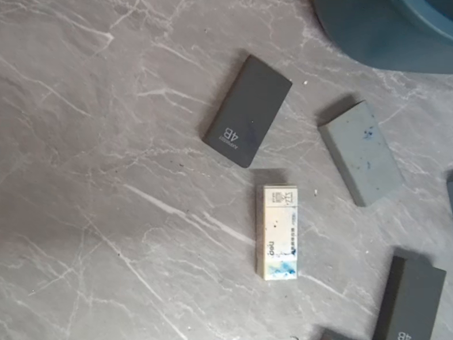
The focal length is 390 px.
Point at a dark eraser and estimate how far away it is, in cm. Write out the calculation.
Pixel: (257, 94)
Opposite edges: (224, 155), (272, 68)
Apparent span = sqrt((272 - 224)**2 + (155 - 68)**2) = 99 px
True span ~ 4.6 cm
Distance from the camera = focal length * true span / apparent span = 390 * 4.6 / 99 = 18.1 cm
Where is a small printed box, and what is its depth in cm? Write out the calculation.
Pixel: (280, 195)
Opposite edges: (277, 279), (279, 186)
Apparent span = sqrt((279 - 277)**2 + (279 - 186)**2) = 93 px
True span ~ 4.2 cm
Distance from the camera = focal length * true span / apparent span = 390 * 4.2 / 93 = 17.6 cm
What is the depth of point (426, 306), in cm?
19.7
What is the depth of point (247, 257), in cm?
19.4
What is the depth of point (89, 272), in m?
0.184
